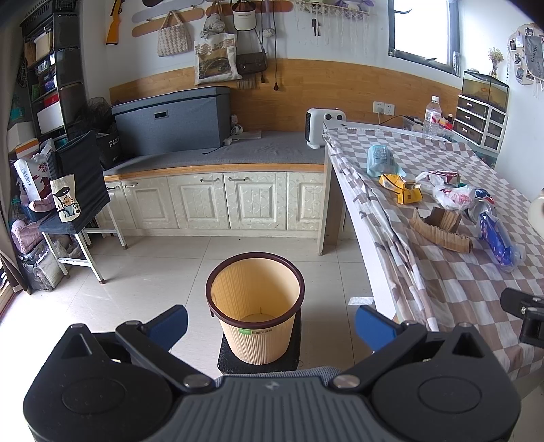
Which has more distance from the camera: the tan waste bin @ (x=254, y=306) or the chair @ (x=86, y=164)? chair
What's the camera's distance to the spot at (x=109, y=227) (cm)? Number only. 163
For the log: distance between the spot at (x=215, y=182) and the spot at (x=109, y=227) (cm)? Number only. 96
